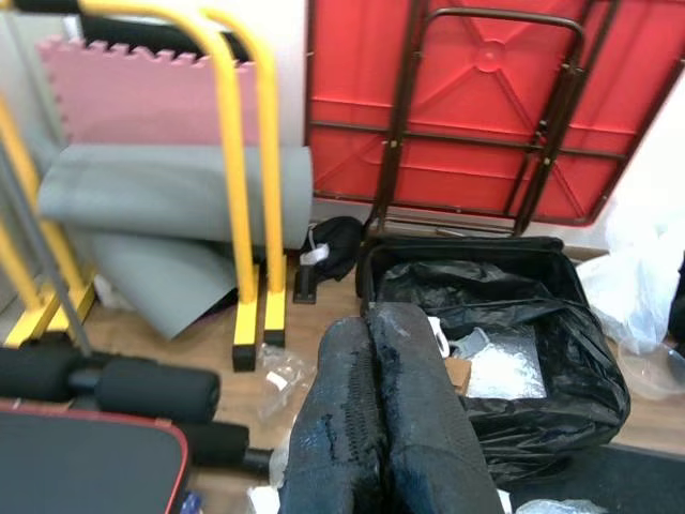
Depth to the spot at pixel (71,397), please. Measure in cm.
47.5 cm

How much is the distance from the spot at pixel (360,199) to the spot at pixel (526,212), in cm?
44.9 cm

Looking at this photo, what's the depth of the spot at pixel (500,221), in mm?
1259 mm

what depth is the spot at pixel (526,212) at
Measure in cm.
116.2 cm

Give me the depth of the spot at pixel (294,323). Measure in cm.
114.4 cm

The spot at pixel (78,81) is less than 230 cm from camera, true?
yes

